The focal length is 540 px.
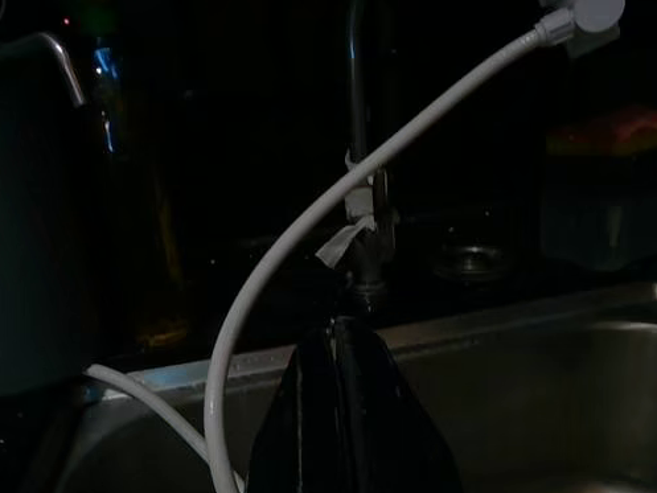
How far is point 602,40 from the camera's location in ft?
1.178

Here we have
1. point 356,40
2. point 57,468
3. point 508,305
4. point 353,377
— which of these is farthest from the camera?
point 508,305

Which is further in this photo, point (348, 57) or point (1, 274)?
point (348, 57)

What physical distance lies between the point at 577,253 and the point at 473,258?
97 mm

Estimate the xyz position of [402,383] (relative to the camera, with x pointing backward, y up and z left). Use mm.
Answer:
(-84, -22, -11)

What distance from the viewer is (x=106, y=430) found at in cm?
38.4

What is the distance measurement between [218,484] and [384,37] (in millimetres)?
374

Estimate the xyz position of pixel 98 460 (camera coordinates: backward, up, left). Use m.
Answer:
(-0.367, -0.154, 0.166)

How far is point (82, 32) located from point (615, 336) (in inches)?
19.88

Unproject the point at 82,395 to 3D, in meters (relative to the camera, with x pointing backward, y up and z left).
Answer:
(-0.406, -0.119, 0.196)

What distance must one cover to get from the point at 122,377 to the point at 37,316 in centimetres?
8.2

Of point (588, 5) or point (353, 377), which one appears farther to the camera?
point (588, 5)

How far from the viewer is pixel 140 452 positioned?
1.278 feet

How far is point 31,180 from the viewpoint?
35.7 cm

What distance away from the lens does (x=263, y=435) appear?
7.7cm

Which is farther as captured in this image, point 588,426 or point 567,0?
point 588,426

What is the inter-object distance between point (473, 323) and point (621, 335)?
0.129m

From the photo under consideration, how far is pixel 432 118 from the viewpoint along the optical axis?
1.177 feet

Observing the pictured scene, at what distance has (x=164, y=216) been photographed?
427 millimetres

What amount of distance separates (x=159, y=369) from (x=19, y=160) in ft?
0.636

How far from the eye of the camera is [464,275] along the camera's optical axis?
51.3 centimetres

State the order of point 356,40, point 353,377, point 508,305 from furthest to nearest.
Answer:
point 508,305 > point 356,40 > point 353,377

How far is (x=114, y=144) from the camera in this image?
39.5cm
